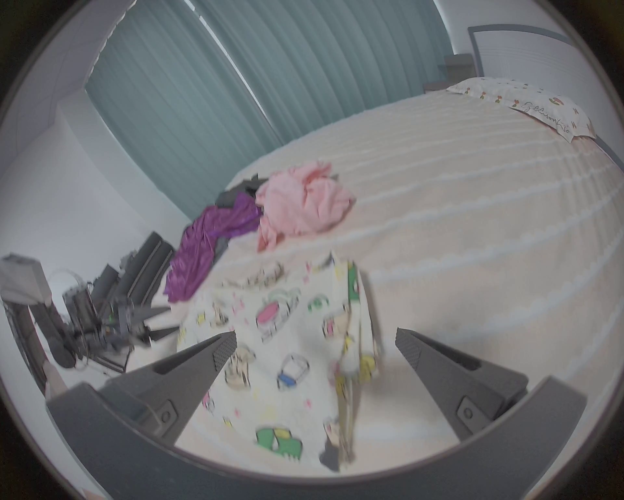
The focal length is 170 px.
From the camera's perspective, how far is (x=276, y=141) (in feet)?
4.242

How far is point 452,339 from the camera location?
0.110 metres

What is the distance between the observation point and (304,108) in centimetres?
108.4

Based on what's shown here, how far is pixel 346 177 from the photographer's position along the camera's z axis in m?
0.369

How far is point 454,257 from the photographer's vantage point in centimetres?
15.5

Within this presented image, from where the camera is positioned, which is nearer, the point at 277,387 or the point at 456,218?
the point at 277,387

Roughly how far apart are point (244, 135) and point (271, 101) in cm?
38.5

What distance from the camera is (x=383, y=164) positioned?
33.5cm

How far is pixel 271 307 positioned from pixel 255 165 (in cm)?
113.9

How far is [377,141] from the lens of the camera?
0.437 metres

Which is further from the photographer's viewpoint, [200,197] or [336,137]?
[200,197]

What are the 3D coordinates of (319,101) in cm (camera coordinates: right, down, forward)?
(6.1, -114.8, 103.5)

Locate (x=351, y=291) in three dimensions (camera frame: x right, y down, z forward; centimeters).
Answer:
(3.8, 3.9, 15.6)

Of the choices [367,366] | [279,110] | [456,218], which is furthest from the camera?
[279,110]

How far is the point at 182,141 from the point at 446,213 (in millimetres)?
2048

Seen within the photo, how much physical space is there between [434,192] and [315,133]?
955 mm

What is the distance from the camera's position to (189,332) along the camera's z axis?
0.692 ft

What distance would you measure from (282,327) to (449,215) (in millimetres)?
252

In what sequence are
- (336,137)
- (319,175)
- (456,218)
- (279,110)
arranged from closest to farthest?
(456,218)
(319,175)
(336,137)
(279,110)

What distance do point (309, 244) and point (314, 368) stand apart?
19.2 centimetres

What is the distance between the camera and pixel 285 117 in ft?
3.736

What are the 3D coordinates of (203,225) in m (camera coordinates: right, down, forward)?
(-0.308, -0.072, 0.427)
